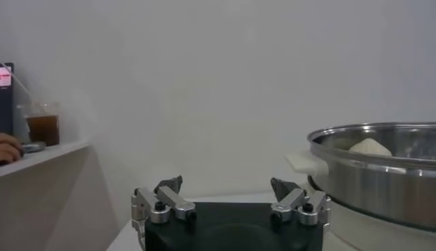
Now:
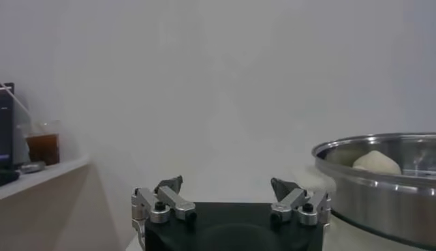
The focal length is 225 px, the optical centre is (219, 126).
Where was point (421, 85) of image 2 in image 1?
[420, 78]
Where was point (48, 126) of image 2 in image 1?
[48, 107]
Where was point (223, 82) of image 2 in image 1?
[224, 68]
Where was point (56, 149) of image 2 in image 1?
[56, 130]
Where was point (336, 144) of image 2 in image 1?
[332, 131]
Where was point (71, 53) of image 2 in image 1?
[72, 34]
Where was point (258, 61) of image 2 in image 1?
[259, 49]
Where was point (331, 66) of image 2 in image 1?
[332, 56]
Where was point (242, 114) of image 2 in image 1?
[241, 102]
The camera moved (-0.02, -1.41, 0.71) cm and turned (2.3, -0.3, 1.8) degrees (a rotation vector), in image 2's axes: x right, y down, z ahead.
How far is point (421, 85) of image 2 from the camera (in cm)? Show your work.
In image 1: (420, 78)
Lens distortion: small
Corrected for the turn = (420, 78) rotated by (-2.3, 0.3, -1.8) degrees = (419, 81)
Shift in y = 81 - 85 = -4 px, too small to triangulate
Depth by eye: about 63.7 cm
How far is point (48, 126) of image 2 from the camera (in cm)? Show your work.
In image 1: (48, 107)
Lens distortion: small
Corrected for the turn = (48, 107) rotated by (-2.3, 0.3, -1.8) degrees = (50, 121)
Shift in y = 121 - 126 = -5 px, too small to triangulate
Depth by eye: about 63.9 cm
